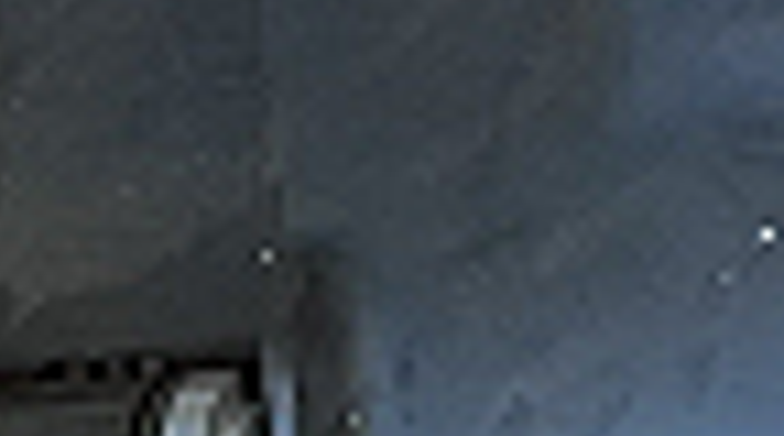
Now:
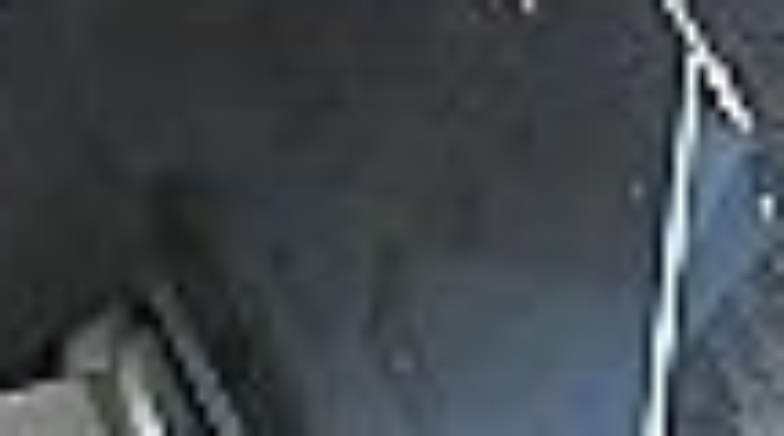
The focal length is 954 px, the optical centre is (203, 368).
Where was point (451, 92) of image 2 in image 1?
[647, 282]
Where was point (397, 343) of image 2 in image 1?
out of view
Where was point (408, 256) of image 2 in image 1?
[534, 427]
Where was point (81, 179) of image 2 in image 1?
[234, 192]
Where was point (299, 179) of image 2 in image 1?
[456, 302]
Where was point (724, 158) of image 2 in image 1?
out of view
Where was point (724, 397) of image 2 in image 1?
out of view
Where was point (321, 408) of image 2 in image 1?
out of view
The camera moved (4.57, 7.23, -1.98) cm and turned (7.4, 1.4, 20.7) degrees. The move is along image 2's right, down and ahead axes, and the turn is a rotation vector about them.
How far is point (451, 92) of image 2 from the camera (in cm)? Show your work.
Match in image 1: (647, 282)
Lens distortion: small
Without the rotation = (647, 282) rotated by (-7.4, -1.4, -20.7) degrees = (578, 259)
Shift in y = 259 - 92 = 167 px
Pixels from centre = 259 - 368 = -109 px
Depth = (focal length * move down - pixels from centre * move ahead) / shift = (954 * 7.23 - (-109) * (-1.98)) / 167 = (6897.42 - 215.82) / 167 = 6681.6 / 167 = 40.0 cm
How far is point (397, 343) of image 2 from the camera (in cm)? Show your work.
Match in image 1: out of view, so can't triangulate
Depth by eye: about 40.0 cm
